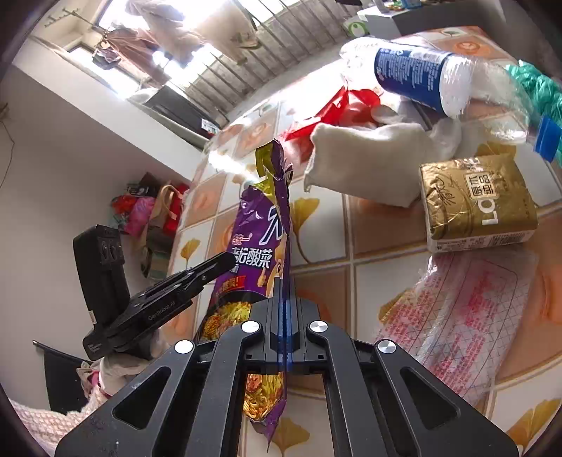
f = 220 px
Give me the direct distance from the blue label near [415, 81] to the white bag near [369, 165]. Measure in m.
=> 0.094
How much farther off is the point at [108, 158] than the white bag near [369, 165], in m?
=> 0.825
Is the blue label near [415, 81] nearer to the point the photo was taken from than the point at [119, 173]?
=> Yep.
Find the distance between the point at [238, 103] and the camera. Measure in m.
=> 2.141
